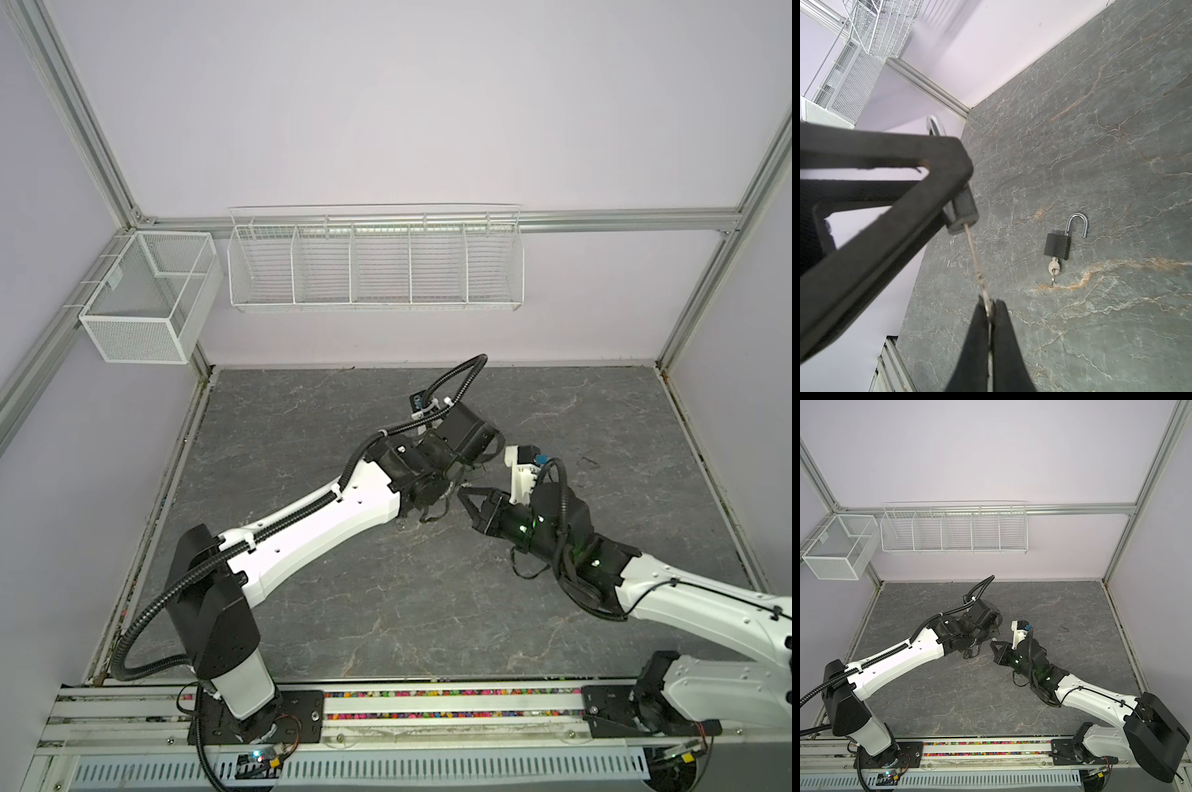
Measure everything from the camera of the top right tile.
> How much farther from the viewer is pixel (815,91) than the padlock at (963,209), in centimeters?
Close to 47.1 centimetres.
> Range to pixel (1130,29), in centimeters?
Its depth is about 33.0 centimetres.
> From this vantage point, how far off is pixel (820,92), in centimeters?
It's 54.3 centimetres away.
